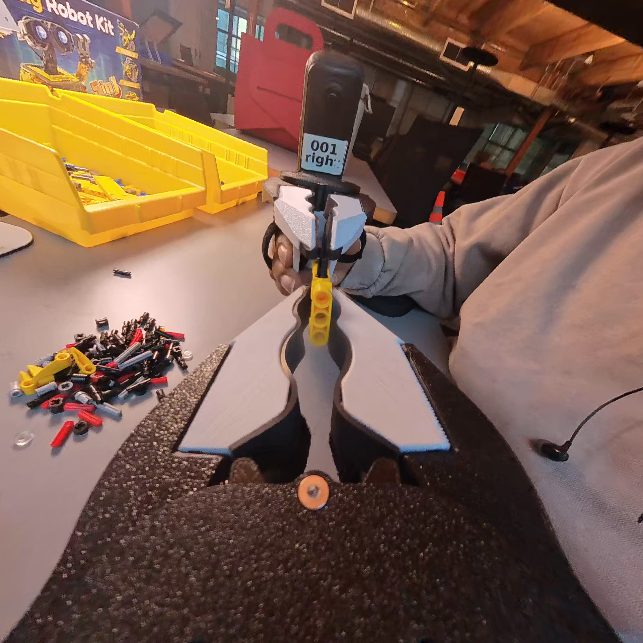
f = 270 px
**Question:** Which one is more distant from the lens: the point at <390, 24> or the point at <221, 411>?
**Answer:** The point at <390, 24>.

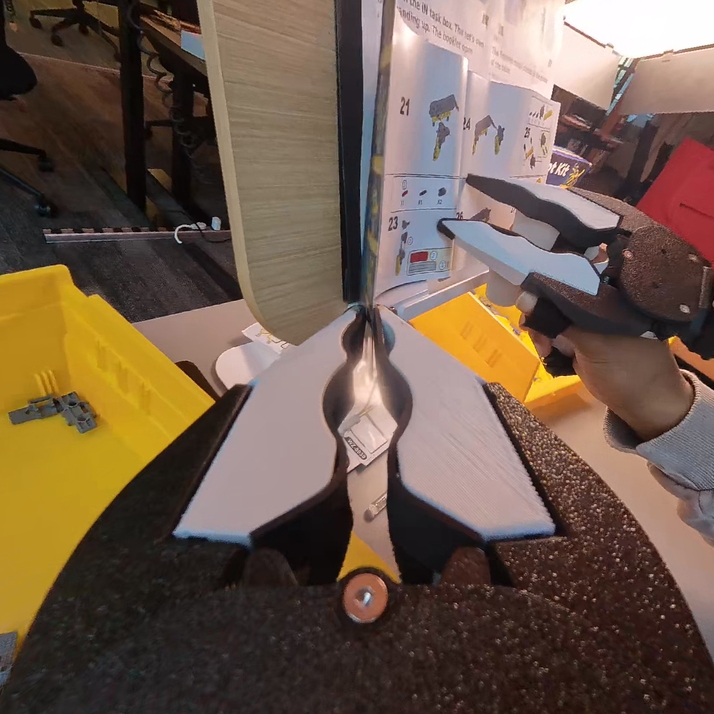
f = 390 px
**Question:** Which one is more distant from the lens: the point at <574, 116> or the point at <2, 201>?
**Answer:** The point at <2, 201>.

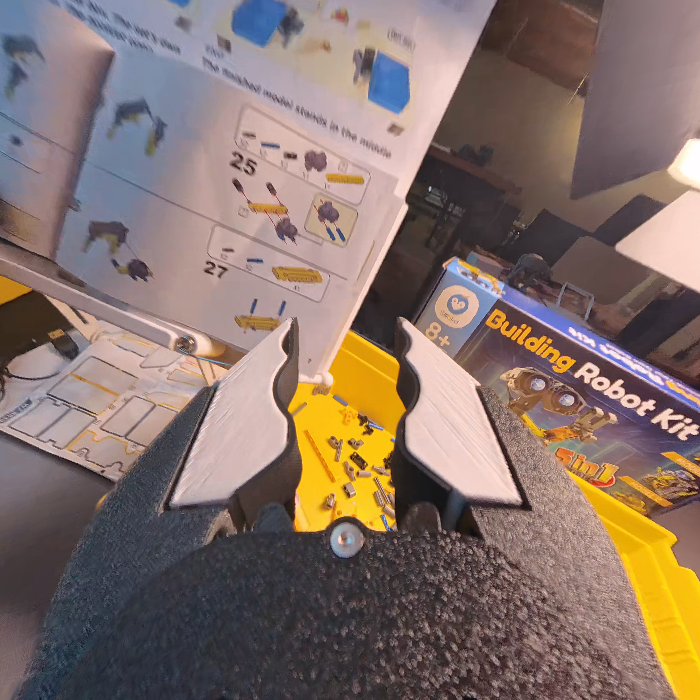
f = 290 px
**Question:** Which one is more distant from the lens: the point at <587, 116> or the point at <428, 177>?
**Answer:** The point at <428, 177>.

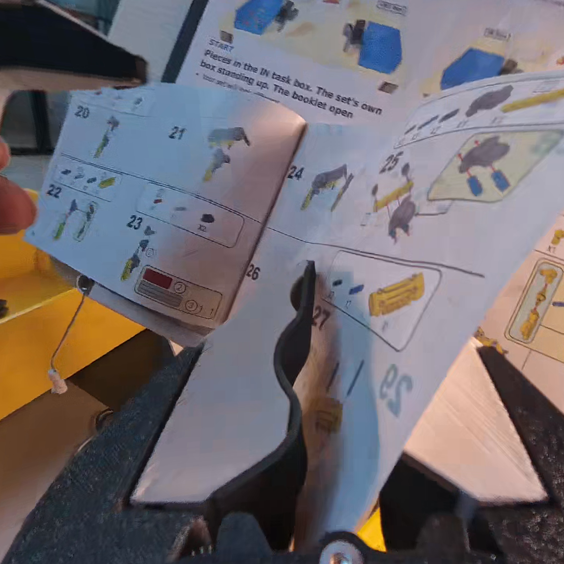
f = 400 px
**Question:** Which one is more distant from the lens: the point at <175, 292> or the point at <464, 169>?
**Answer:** The point at <175, 292>.

